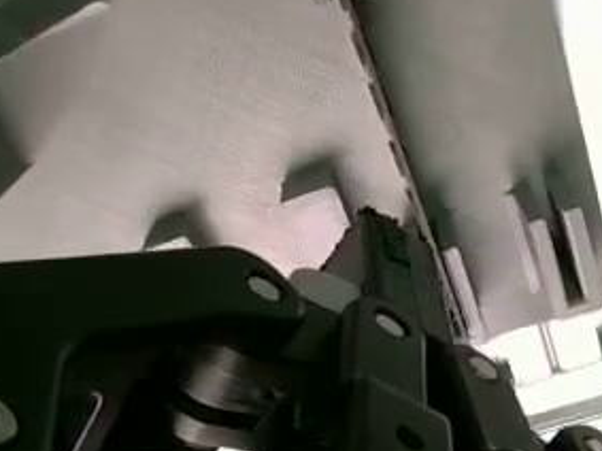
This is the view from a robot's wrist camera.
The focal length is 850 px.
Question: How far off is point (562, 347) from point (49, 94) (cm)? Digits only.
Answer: 18.6

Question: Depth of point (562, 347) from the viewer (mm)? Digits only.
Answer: 287

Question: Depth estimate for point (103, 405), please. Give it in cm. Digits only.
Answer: 10.3

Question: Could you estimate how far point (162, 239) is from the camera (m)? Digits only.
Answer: 0.270

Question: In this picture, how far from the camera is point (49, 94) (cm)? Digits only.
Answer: 25.3

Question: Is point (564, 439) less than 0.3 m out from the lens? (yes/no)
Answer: Yes.

